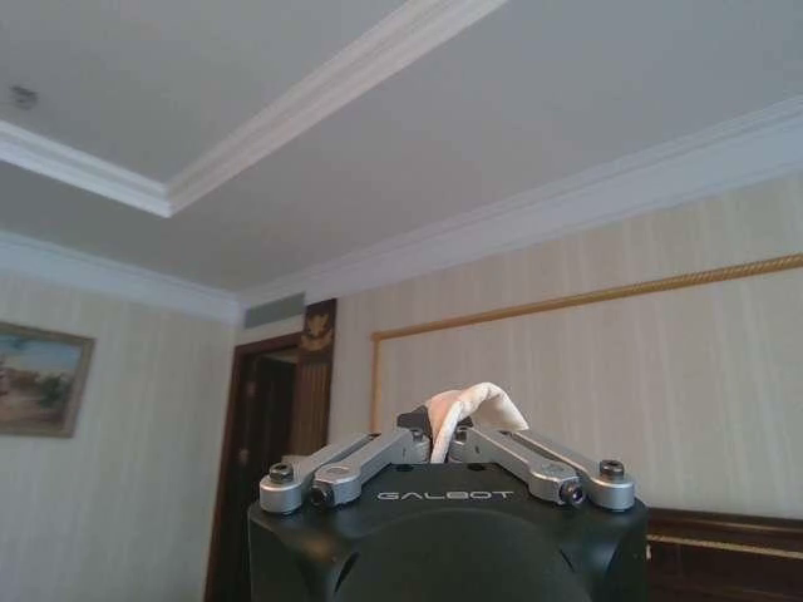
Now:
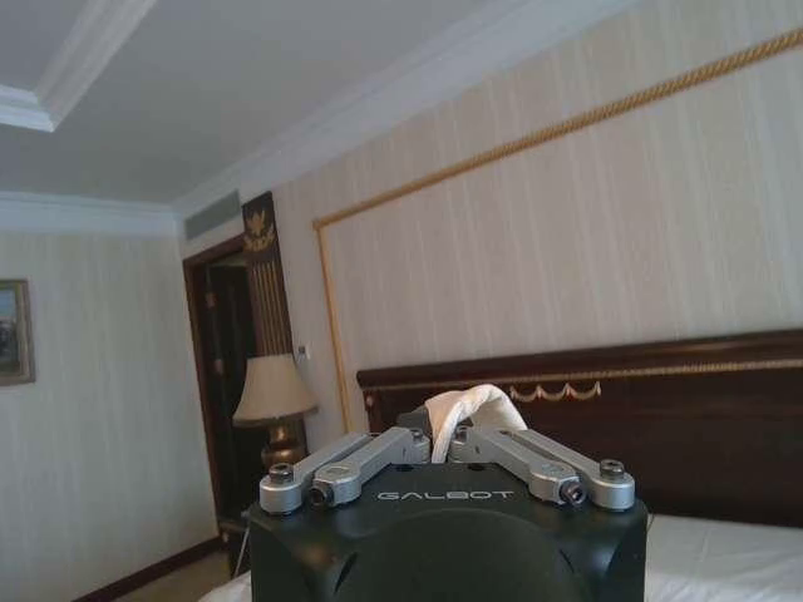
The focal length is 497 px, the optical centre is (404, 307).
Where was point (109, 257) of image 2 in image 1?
[171, 331]
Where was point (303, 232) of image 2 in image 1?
[360, 341]
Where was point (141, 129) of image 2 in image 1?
[240, 227]
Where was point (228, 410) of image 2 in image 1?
[242, 505]
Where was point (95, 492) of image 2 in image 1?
[90, 567]
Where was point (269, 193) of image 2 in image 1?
[334, 300]
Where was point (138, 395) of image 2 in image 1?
[160, 471]
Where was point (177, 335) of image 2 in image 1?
[212, 417]
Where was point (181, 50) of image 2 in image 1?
[301, 172]
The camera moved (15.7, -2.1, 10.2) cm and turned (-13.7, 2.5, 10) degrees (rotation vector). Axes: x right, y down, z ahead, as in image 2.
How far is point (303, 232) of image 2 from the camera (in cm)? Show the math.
Same point in image 1: (360, 341)
Lens distortion: small
Corrected for the turn = (360, 341) rotated by (13.7, -2.5, -10) degrees = (334, 231)
Parallax in x = 334 − 303 = 31 px
Pixels from centre = 334 − 404 = -70 px
Depth = (focal length × move right − pixels from centre × move ahead) / parallax = (497 × 15.7 − (-70) × 10.2) / 31 = (7802.9 − (-714)) / 31 = 8516.9 / 31 = 274.7 cm
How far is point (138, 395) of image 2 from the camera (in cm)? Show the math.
Same point in image 1: (160, 471)
Lens distortion: small
Corrected for the turn = (160, 471) rotated by (13.7, -2.5, -10) degrees = (169, 389)
Parallax in x = 169 − 138 = 31 px
Pixels from centre = 169 − 404 = -235 px
Depth = (focal length × move right − pixels from centre × move ahead) / parallax = (497 × 15.7 − (-235) × 10.2) / 31 = (7802.9 − (-2397)) / 31 = 10199.9 / 31 = 329.0 cm
